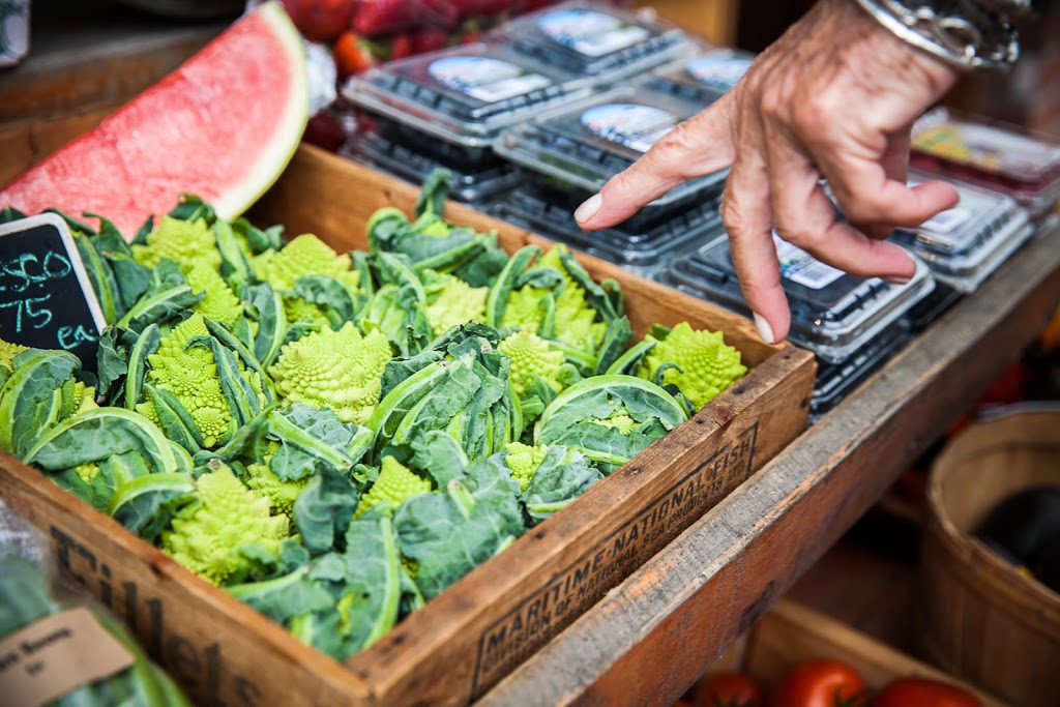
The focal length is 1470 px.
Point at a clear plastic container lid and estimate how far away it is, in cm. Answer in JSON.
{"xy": [810, 295], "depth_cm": 92.6}
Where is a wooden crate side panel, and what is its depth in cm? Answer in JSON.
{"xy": [382, 192], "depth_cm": 103.5}
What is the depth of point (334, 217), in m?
1.074
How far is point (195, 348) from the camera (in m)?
0.812
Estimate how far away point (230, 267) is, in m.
0.917
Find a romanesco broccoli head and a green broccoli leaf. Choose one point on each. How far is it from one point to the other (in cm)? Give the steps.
Romanesco broccoli head: pixel (192, 380), depth ≈ 79.4 cm
Green broccoli leaf: pixel (325, 511), depth ≈ 72.4 cm
Offset in the image plane ≈ 10.4 cm
Depth offset = 79.4 − 72.4 = 7.0 cm
Total distance = √(offset in the image plane² + depth offset²) = √(10.4² + 7.0²) = 12.5 cm
